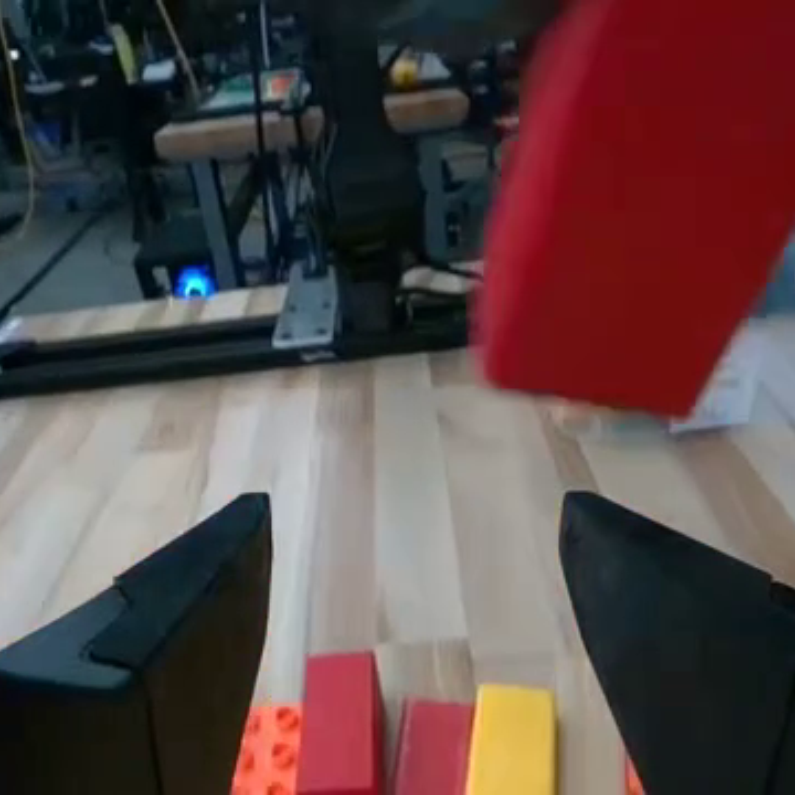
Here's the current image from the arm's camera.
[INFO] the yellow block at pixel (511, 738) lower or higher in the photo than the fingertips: Lower.
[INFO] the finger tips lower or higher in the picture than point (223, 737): Higher.
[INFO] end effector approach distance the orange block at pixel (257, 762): 11 centimeters.
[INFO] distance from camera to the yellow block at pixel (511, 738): 26 centimeters.
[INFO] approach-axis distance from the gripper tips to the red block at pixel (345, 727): 12 centimeters.
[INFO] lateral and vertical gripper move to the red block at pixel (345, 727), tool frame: Left 1 centimeter / down 15 centimeters.
